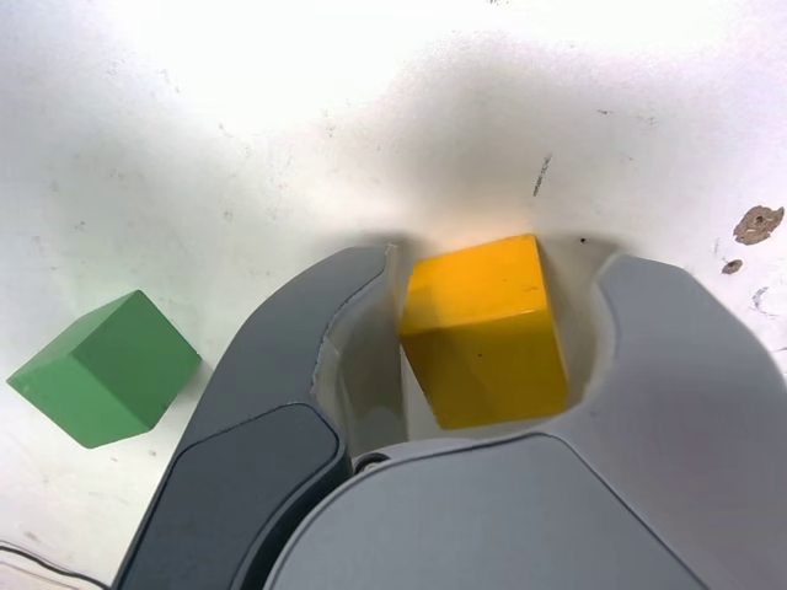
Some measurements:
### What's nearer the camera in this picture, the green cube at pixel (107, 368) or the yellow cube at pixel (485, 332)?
The yellow cube.

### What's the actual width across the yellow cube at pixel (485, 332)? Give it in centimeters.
3.9 centimeters.

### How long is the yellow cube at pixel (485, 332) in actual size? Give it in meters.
0.054 meters.

